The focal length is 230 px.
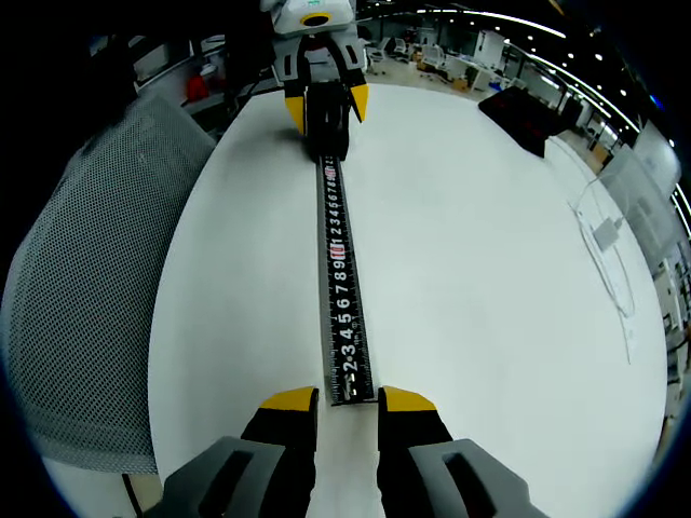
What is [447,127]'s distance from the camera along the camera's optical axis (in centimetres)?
27.9

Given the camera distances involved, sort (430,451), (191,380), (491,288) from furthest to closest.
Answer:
(491,288), (191,380), (430,451)

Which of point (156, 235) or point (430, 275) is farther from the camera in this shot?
point (156, 235)

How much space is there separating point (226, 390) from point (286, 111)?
0.412m

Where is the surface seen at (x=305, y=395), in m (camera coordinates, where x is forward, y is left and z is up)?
(0.089, 0.019, -0.053)

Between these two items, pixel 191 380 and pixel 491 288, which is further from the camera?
pixel 491 288

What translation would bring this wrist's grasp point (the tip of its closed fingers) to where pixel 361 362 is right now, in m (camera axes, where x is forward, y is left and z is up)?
(0.006, -0.004, 0.009)

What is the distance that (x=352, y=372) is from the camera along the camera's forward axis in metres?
0.126

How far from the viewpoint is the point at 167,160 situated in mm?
207

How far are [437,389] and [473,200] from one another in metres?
0.185

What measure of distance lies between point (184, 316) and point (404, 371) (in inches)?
6.65

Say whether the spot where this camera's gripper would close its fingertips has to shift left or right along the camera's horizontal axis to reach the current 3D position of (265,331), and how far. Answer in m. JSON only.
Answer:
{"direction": "left", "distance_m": 0.060}

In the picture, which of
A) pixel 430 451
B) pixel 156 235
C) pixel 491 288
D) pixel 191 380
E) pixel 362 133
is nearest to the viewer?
pixel 430 451

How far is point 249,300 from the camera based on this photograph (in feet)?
0.506

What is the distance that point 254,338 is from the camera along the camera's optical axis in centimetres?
14.2

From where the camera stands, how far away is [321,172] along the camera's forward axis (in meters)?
0.218

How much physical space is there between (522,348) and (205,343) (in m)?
0.242

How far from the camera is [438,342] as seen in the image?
0.142 meters

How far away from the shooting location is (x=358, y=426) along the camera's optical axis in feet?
0.386

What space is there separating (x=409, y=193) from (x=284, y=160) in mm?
142

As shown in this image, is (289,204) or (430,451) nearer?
(430,451)

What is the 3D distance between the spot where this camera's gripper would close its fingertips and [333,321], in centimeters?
4.0

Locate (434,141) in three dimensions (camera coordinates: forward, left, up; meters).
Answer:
(0.253, -0.116, 0.178)

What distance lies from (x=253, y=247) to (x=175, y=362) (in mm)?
114

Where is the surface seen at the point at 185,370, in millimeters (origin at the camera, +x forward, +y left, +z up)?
(127, 120, -71)

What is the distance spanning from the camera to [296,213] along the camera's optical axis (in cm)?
19.0

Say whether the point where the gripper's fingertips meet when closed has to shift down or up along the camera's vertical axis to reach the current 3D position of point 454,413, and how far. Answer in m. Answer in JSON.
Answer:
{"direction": "down", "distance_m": 0.031}
